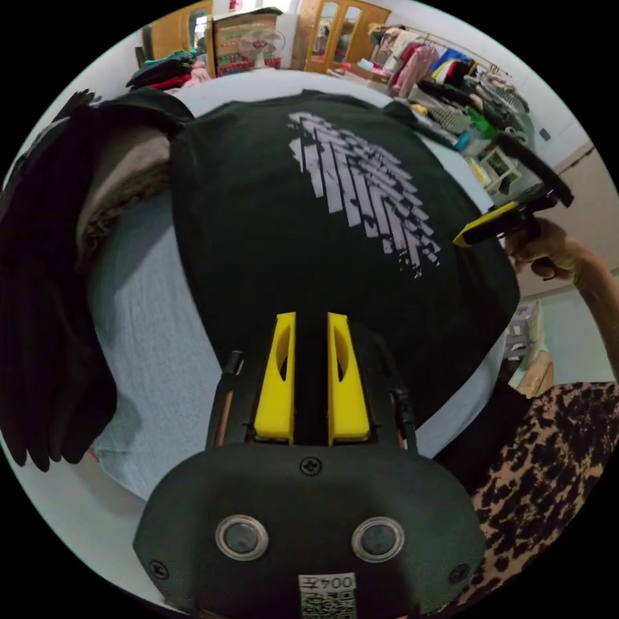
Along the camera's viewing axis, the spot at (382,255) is 0.215m out.
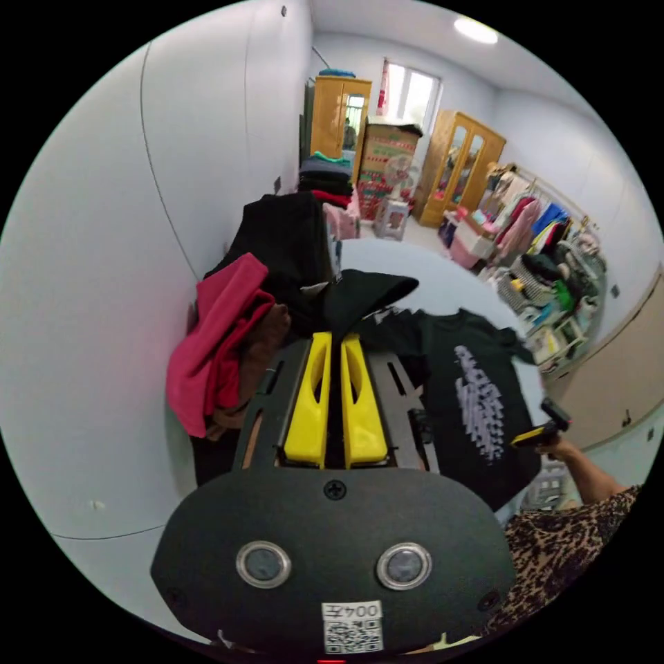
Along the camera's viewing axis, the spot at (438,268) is 0.870m out.
